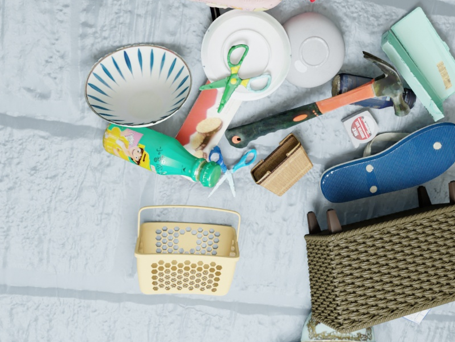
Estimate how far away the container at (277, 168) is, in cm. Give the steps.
Endpoints: (256, 184), (301, 143)
True size ≈ 11.5 cm
Size in the image = sqrt((301 - 256)^2 + (184 - 143)^2) = 61 px
Focal length ≈ 520 px
Distance from the camera = focal length * true size / size in the image = 520 * 11.5 / 61 = 98.0 cm
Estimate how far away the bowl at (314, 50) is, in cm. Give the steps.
Endpoints: (311, 11), (311, 87)
True size ≈ 13.6 cm
Size in the image = 87 - 11 = 76 px
Distance from the camera = focal length * true size / size in the image = 520 * 13.6 / 76 = 93.1 cm
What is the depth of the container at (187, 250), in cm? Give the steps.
Endpoints: (134, 250), (239, 250)
True size ≈ 19.5 cm
Size in the image = 239 - 134 = 105 px
Distance from the camera = focal length * true size / size in the image = 520 * 19.5 / 105 = 96.6 cm
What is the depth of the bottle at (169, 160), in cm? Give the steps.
Endpoints: (104, 131), (219, 177)
True size ≈ 21.4 cm
Size in the image = sqrt((219 - 104)^2 + (177 - 131)^2) = 124 px
Distance from the camera = focal length * true size / size in the image = 520 * 21.4 / 124 = 89.7 cm
